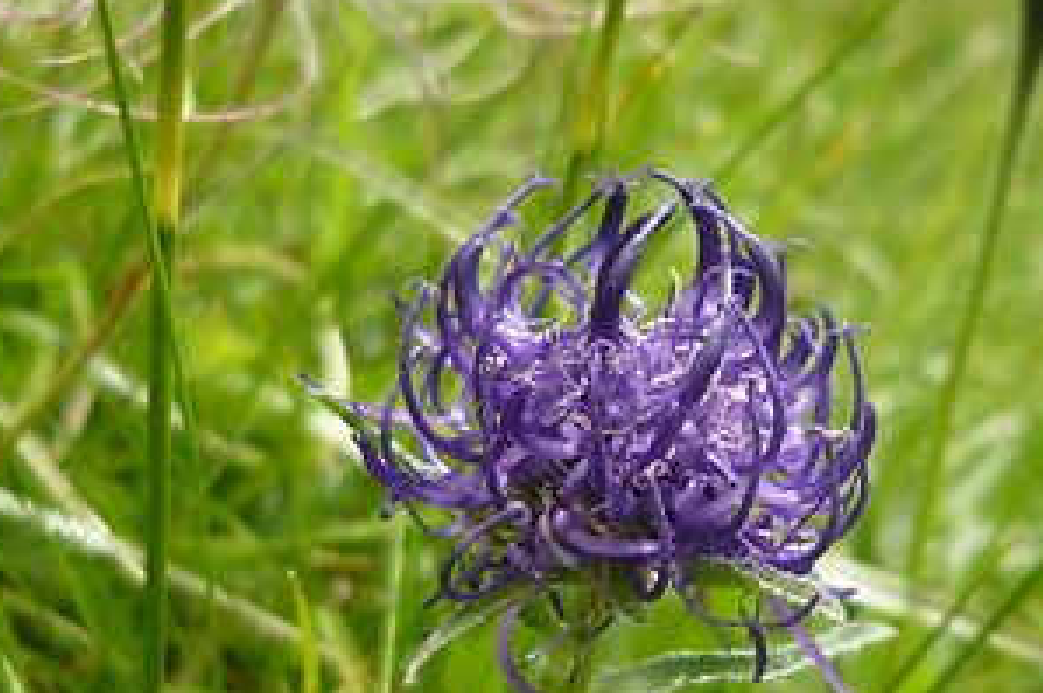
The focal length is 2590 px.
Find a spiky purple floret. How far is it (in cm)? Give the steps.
Location: (621, 411)
Edges: (341, 404), (866, 453)
Apparent span = √((866 - 341)² + (453 - 404)²) = 527 px
Real span ≈ 2.3 cm
Distance = focal length × real span / apparent span = 2590 × 2.3 / 527 = 11.3 cm
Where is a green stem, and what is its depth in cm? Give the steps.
Location: (967, 313)
Edges: (911, 579), (1030, 61)
Apparent span = √((1030 - 911)² + (579 - 61)²) = 531 px
Real span ≈ 3.5 cm
Distance = focal length × real span / apparent span = 2590 × 3.5 / 531 = 17.1 cm
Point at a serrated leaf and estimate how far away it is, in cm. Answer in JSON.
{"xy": [694, 670], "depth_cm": 11.8}
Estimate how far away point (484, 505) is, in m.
0.12
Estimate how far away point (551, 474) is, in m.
0.11
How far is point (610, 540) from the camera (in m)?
0.11
